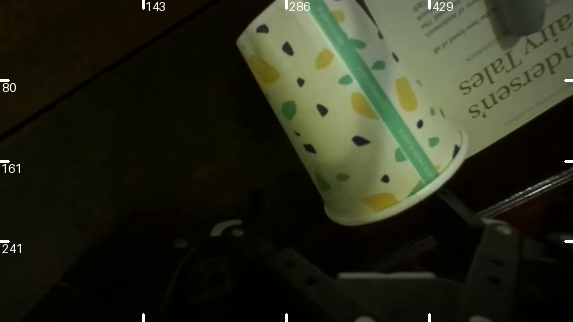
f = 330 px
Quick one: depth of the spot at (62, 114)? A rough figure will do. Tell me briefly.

Estimated at 21 centimeters.

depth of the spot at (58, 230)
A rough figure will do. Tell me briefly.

It's roughly 24 centimeters from the lens.

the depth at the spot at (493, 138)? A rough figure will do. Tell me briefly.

Depth: 22 centimeters.

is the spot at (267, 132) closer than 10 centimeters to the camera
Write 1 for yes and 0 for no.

0

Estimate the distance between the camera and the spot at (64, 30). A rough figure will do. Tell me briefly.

Its depth is about 20 centimeters.

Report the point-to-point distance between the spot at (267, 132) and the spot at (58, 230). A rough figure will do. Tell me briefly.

They're about 17 centimeters apart.

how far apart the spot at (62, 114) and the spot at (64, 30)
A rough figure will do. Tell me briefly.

Just about 5 centimeters.

